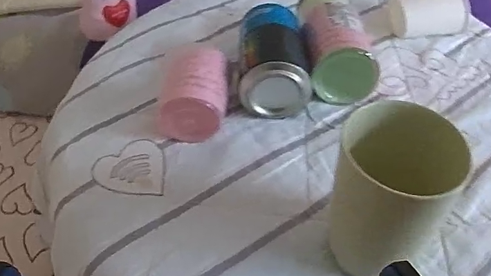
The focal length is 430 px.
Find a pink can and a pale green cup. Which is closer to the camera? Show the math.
Pink can: pixel (197, 88), depth ≈ 34.5 cm
Pale green cup: pixel (404, 163), depth ≈ 25.7 cm
Comparison: 25.7 < 34.5
Closer to the camera: pale green cup
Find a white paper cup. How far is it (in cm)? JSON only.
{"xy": [439, 7], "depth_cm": 41.6}
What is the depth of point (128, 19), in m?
0.770
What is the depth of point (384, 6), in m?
0.512
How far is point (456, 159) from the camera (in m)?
0.213
